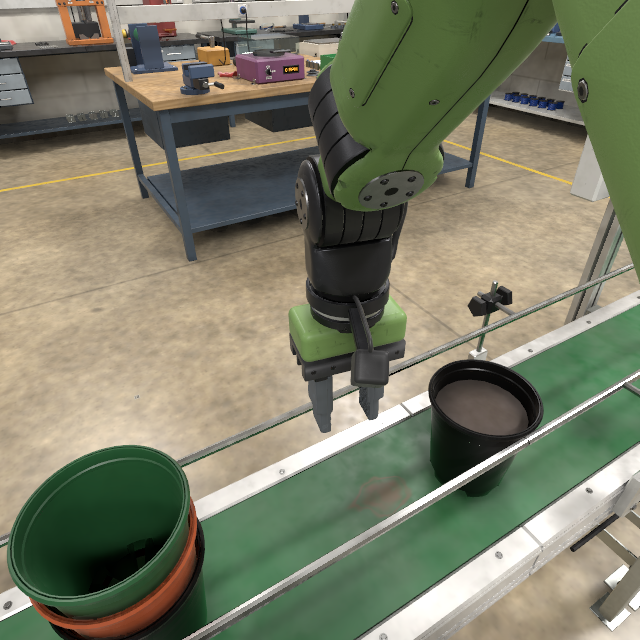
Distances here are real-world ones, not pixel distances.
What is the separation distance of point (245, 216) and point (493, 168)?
245.0 cm

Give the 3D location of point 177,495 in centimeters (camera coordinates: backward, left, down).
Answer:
(-47.4, 14.5, 17.9)

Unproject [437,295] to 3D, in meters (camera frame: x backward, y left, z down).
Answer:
(-2.470, -0.624, -0.130)

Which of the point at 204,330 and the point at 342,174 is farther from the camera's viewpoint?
the point at 204,330

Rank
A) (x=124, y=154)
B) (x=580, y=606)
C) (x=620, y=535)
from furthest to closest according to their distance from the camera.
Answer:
(x=124, y=154), (x=620, y=535), (x=580, y=606)

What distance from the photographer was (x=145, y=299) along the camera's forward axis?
8.123ft

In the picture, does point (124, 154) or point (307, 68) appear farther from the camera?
point (124, 154)

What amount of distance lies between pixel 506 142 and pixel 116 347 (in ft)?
14.119

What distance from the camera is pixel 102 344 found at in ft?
7.125

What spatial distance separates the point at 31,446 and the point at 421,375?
152.5 centimetres

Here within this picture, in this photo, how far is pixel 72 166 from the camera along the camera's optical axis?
4302mm

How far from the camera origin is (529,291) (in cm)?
248.9

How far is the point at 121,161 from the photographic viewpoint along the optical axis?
440.3 centimetres

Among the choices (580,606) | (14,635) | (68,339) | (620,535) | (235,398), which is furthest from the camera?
(68,339)

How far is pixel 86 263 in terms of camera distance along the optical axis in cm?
280.4

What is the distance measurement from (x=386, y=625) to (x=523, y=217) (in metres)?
3.206

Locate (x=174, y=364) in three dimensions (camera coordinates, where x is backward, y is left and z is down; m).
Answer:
(-2.051, 0.641, 0.196)

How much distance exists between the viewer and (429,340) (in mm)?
2163

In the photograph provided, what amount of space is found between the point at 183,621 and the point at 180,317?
6.499 ft

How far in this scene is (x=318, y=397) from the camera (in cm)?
43.1

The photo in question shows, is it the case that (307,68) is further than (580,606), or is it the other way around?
(307,68)

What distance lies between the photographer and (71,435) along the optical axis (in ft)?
5.695

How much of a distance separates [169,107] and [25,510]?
228.3 cm
